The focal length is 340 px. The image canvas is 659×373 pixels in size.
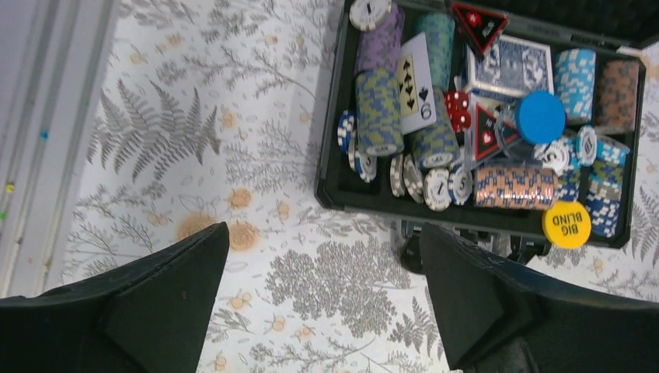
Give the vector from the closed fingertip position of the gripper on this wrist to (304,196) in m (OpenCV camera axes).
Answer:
(-0.026, -0.012, 0.201)

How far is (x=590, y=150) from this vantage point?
333mm

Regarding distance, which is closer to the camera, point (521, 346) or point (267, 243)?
point (521, 346)

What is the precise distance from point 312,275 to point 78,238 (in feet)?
0.75

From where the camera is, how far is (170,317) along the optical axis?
9.4cm

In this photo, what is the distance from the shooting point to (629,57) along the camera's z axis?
0.34 meters

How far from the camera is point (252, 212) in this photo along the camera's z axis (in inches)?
13.46

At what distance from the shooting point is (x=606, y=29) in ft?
1.12

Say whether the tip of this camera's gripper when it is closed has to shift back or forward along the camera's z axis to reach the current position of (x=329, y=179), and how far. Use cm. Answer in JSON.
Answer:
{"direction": "forward", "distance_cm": 15.4}

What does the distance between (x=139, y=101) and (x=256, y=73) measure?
0.392ft

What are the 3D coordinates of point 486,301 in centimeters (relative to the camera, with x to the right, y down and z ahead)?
(4.1, 3.0, 8.8)

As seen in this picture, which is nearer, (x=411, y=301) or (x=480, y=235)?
(x=480, y=235)

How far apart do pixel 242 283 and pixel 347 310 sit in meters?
0.11

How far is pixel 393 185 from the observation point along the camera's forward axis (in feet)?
0.99

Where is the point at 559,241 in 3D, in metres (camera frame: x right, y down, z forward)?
(0.225, 0.051, 0.327)

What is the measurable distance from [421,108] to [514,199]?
4.72 inches

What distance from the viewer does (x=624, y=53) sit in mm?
346

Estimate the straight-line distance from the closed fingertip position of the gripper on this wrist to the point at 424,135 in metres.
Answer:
0.17

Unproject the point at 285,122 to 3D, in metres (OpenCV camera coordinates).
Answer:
(-0.048, -0.071, 0.350)

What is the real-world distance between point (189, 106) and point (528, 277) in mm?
336

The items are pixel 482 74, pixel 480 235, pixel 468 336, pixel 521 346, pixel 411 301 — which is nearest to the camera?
pixel 521 346

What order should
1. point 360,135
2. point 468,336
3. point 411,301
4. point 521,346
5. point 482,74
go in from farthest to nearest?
point 411,301 → point 482,74 → point 360,135 → point 468,336 → point 521,346

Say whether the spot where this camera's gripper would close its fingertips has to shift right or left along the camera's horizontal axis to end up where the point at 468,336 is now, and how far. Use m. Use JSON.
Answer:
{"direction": "right", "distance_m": 0.044}

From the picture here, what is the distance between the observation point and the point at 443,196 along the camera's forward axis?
0.31 metres

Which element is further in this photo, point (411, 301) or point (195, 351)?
point (411, 301)

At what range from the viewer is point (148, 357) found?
8.2 cm

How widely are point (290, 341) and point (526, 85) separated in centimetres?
34.4
